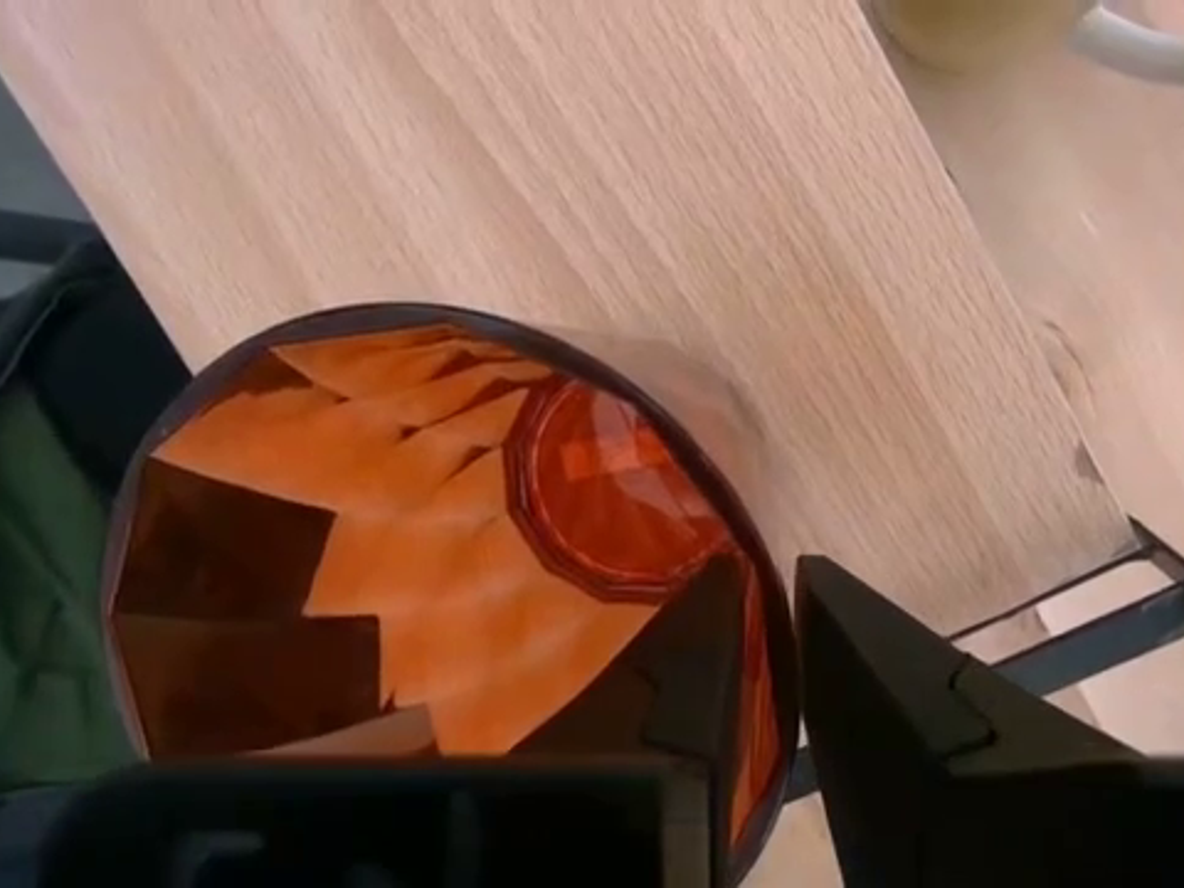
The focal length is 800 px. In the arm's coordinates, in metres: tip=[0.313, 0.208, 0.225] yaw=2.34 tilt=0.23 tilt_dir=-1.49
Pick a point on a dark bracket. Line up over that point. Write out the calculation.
Dark bracket: at (1130, 593)
Spot straight below the gripper: (809, 449)
Gap right in the picture ~ 0.070 m
Gap up in the picture ~ -0.024 m
Picture right, in the arm's axes = (cos(yaw), sin(yaw)) = (cos(2.34), sin(2.34)) = (-0.696, 0.718)
Picture up, in the arm's axes = (-sin(yaw), cos(yaw)) = (-0.718, -0.696)
Move = gap right * picture right + gap up * picture up = 0.070 * (-0.696, 0.718) + (-0.024) * (-0.718, -0.696) = (-0.031, 0.067) m
Goal = tip + move = (0.313, 0.208) + (-0.031, 0.067) = (0.282, 0.275) m
Length of the move = sqrt((-0.031)**2 + 0.067**2) = 0.074 m
Lined up before moving (within 0.02 m)? 0.074 >= 0.02, so no
